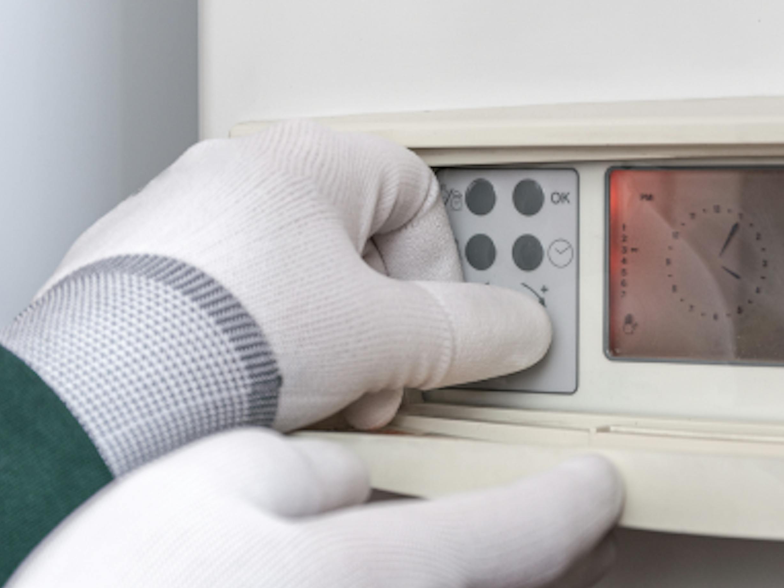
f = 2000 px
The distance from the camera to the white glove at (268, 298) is 21.6 in.
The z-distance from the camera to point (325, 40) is 25.1 in.
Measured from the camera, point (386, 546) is 19.1 in away.
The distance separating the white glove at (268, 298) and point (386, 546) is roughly 3.6 in.
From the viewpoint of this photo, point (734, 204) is 23.0 in away.
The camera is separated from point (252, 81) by 25.7 in.
